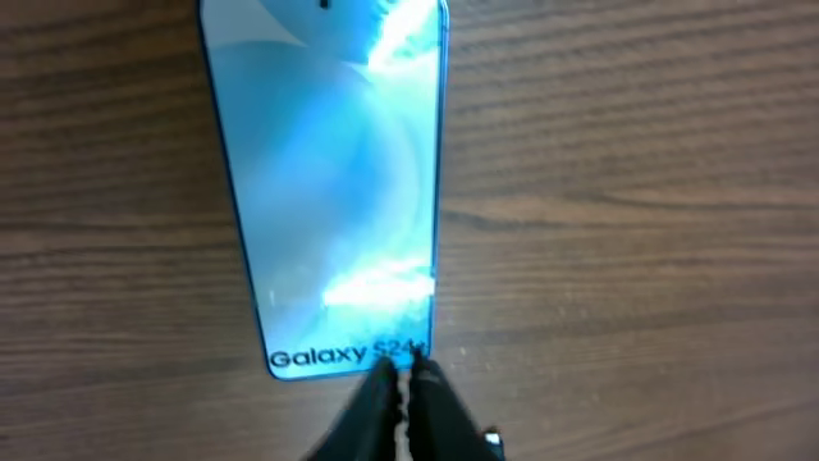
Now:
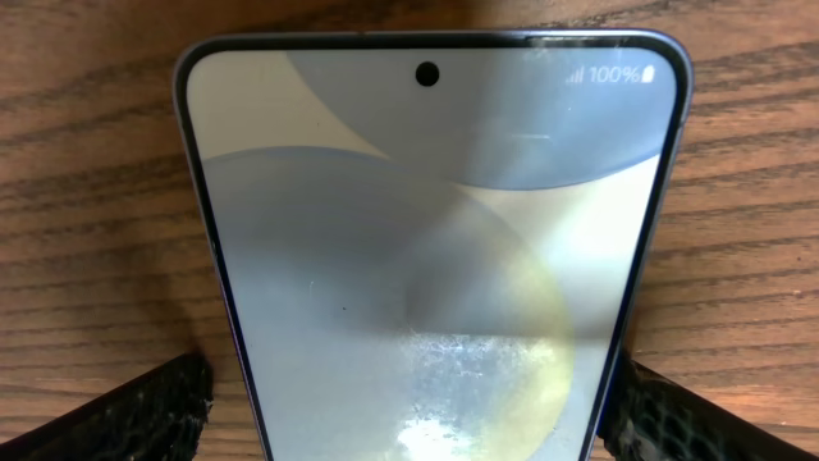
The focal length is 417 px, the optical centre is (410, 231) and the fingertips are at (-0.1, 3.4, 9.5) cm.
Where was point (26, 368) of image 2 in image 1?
[76, 207]
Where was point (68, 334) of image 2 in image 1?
[108, 180]
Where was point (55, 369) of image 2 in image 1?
[96, 207]
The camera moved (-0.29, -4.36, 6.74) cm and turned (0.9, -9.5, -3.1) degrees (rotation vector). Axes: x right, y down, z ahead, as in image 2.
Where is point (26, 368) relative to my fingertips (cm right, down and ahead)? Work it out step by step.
Match in image 1: (76, 207)
Lens distortion: small
Without the rotation = (76, 207) rotated by (-0.9, 9.5, 3.1) degrees = (179, 201)
Parallax in y = 201 − 368 = -167 px
Pixels from centre = 201 − 231 = -30 px
Depth = (focal length × move down − pixels from centre × move ahead) ÷ parallax = (417 × (-4.36) − (-30) × 6.74) ÷ (-167) = (-1818.12 − (-202.2)) ÷ (-167) = -1615.92 ÷ (-167) = 9.7 cm
Right of the camera = (x − centre x) × depth ÷ focal length = (26 − 410) × 9.7 ÷ 417 = -8.9 cm
Down from the camera = (y − centre y) × depth ÷ focal length = (368 − 231) × 9.7 ÷ 417 = 3.2 cm
From the fingertips = (right, down, depth) − fingertips = (-8.9, 3.2, 9.7) − (-0.1, 3.4, 9.5) = (-8.8, -0.2, 0.2) cm
Is that point where the fingertips would close? no
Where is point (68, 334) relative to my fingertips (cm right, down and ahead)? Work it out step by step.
Match in image 1: (108, 180)
Lens distortion: small
Without the rotation = (108, 180) rotated by (-0.9, 9.5, 3.1) degrees = (206, 178)
Parallax in y = 178 − 334 = -156 px
Pixels from centre = 178 − 231 = -53 px
Depth = (focal length × move down − pixels from centre × move ahead) ÷ parallax = (417 × (-4.36) − (-53) × 6.74) ÷ (-156) = (-1818.12 − (-357.22)) ÷ (-156) = -1460.9 ÷ (-156) = 9.4 cm
Right of the camera = (x − centre x) × depth ÷ focal length = (68 − 410) × 9.4 ÷ 417 = -7.7 cm
Down from the camera = (y − centre y) × depth ÷ focal length = (334 − 231) × 9.4 ÷ 417 = 2.3 cm
From the fingertips = (right, down, depth) − fingertips = (-7.7, 2.3, 9.4) − (-0.1, 3.4, 9.5) = (-7.6, -1.1, -0.1) cm
Is that point where the fingertips would close? no
